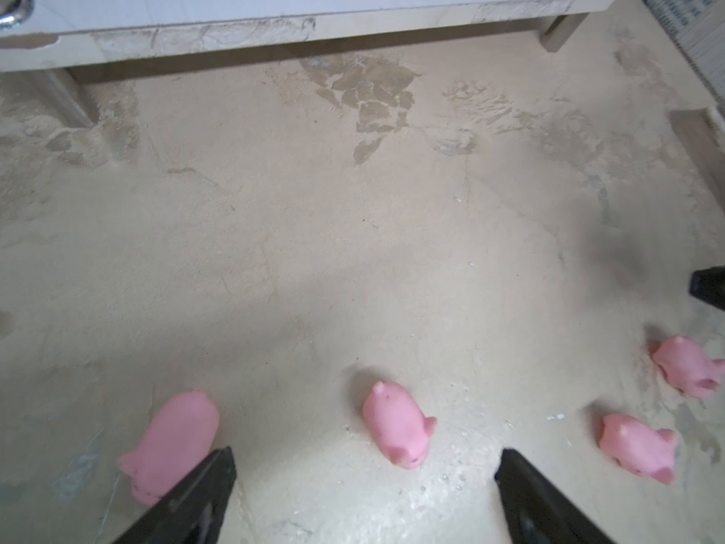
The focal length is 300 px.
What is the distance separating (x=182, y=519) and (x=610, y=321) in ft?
1.02

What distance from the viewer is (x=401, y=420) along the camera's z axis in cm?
16.9

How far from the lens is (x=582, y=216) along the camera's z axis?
28.2cm

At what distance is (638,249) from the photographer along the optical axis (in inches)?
11.31

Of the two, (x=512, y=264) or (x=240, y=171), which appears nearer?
(x=240, y=171)

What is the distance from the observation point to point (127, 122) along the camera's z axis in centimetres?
20.4

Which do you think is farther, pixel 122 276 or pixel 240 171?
pixel 240 171

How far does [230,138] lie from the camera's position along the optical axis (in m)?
0.22

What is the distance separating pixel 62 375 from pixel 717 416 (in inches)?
18.33

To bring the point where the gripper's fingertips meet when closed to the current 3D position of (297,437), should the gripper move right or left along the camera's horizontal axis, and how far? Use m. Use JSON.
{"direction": "left", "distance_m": 0.037}

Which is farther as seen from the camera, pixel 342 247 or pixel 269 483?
pixel 342 247

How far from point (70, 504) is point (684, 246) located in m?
0.51

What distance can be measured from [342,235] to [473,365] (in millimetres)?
127

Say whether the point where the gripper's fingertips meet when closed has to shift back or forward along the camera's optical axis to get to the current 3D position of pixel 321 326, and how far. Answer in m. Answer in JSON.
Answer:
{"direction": "forward", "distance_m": 0.102}

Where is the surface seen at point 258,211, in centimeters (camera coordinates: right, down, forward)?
(-7.1, -4.0, 20.9)

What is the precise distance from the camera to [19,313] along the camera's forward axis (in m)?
0.16

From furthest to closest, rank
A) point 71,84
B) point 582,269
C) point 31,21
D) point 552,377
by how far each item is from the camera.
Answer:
point 582,269 → point 552,377 → point 71,84 → point 31,21

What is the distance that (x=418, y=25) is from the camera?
0.22 m

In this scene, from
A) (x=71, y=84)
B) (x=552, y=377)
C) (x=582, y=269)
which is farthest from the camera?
(x=582, y=269)

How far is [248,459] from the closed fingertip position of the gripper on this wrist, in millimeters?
107

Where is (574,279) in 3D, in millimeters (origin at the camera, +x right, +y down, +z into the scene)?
(182, 6, 258)

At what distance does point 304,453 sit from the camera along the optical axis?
17.6cm

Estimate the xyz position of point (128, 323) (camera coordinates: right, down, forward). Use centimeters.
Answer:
(-13.2, 2.7, 17.3)

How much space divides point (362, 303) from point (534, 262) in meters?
0.15

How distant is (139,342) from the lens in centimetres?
17.2

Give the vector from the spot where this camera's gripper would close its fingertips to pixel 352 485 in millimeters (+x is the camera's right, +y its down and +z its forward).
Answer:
(-6, 66, 82)

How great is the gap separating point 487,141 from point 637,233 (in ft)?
0.57
